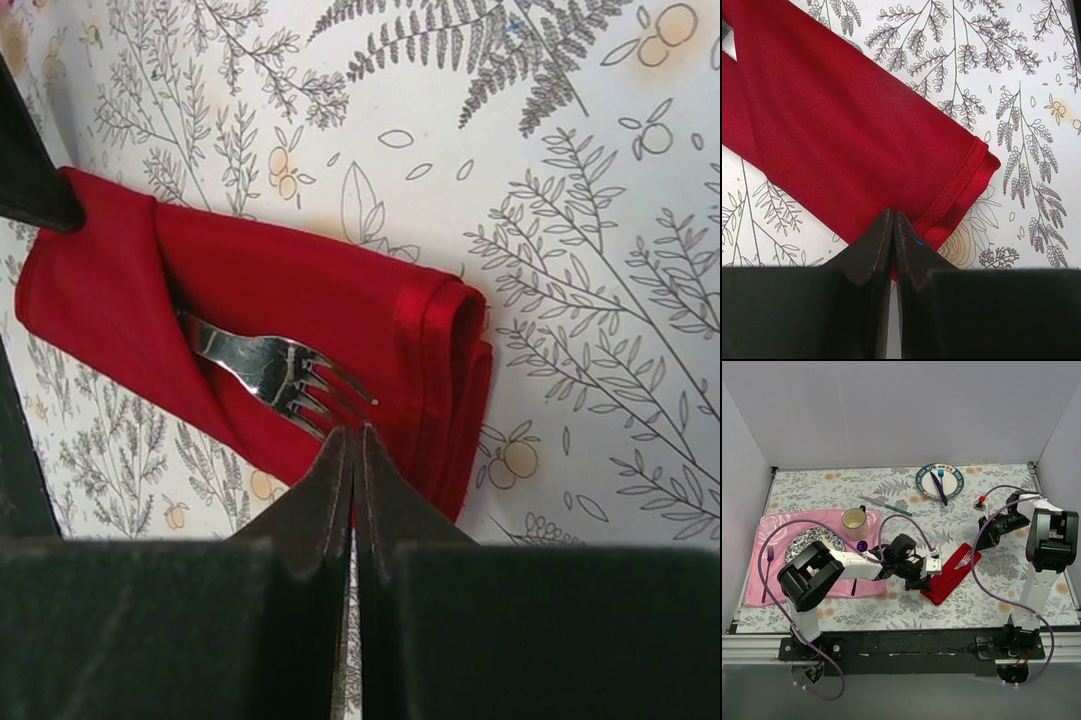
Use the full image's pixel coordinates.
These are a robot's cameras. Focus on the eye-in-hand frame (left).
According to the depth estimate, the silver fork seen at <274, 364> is 19.5 centimetres from the camera.
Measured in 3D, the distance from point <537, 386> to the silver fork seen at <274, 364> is 8.5 centimetres.
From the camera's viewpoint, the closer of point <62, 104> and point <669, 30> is point <669, 30>.
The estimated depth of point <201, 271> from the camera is 21.6 centimetres.
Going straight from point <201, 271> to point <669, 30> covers 15.8 centimetres.
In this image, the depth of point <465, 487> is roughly 17.0 centimetres.
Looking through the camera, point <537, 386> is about 15.7 centimetres away.
